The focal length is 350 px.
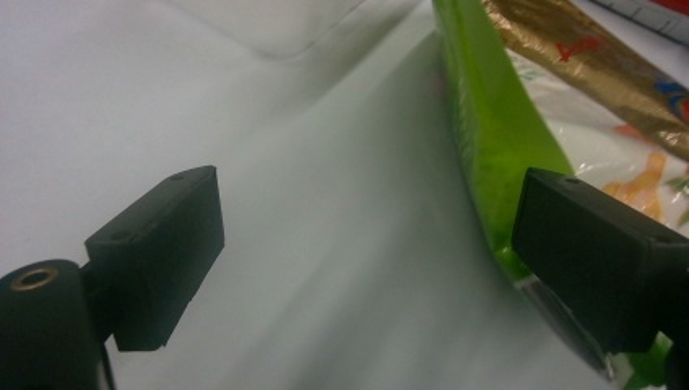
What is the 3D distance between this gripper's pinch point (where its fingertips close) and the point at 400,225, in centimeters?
5.5

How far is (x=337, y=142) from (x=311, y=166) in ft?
0.067

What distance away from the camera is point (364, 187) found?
0.170m

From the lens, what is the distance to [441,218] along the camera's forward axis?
0.167 meters

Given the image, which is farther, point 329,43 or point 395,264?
point 329,43

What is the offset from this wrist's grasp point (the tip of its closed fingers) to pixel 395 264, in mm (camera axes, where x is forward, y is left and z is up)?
(41, -12, -28)

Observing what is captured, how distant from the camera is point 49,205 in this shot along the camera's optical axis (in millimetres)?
145

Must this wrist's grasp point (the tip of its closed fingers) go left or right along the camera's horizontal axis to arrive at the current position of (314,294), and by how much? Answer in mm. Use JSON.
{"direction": "left", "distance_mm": 22}

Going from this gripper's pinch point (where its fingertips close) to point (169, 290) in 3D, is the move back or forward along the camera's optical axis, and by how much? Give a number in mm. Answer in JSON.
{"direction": "back", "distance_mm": 36}

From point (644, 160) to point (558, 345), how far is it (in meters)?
0.097

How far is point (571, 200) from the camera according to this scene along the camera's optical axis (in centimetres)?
8.1

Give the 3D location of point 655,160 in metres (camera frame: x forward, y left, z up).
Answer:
(0.165, -0.146, 0.017)

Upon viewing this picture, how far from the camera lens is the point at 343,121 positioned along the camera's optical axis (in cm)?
19.0

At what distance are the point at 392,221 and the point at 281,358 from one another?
7.4 centimetres

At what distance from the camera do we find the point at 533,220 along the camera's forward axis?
0.092 m

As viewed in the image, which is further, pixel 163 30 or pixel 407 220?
pixel 163 30

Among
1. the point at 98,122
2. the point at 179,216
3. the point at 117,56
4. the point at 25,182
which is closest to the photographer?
the point at 179,216

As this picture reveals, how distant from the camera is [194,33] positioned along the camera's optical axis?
0.209 m

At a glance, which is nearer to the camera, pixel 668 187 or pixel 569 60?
pixel 668 187

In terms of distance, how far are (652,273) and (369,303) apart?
95 millimetres

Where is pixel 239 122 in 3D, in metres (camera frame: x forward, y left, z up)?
(0.180, 0.053, 0.037)

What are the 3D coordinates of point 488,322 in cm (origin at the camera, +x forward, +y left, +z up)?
(14.5, -5.9, -5.2)

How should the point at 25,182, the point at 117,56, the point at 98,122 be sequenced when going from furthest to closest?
the point at 117,56, the point at 98,122, the point at 25,182

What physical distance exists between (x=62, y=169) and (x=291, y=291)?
0.115 meters

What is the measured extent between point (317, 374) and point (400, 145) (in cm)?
11.6

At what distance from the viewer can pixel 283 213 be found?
0.157 m

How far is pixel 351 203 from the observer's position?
0.540ft
